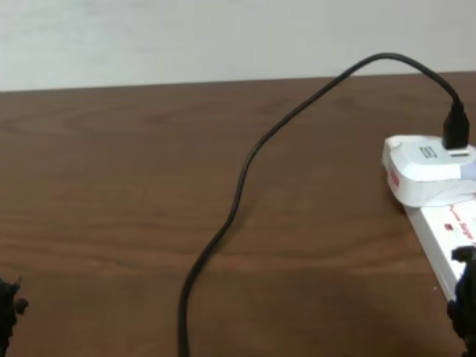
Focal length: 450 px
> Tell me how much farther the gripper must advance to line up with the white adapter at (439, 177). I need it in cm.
21.2
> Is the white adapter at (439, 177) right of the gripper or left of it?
right
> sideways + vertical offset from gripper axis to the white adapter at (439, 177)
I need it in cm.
right: 15.6 and down: 8.1
